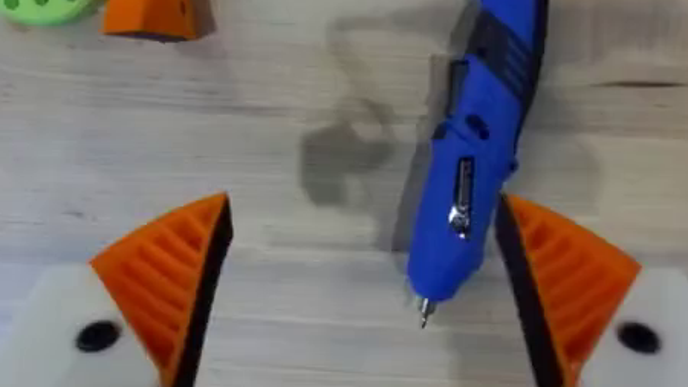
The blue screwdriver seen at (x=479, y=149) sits 0.33 meters from the camera.
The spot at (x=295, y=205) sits 0.39 meters from the camera.
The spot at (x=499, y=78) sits 0.32 meters from the camera.
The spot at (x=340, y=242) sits 0.39 meters from the camera.
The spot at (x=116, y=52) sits 0.37 meters from the camera.
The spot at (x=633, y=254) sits 0.38 meters from the camera.
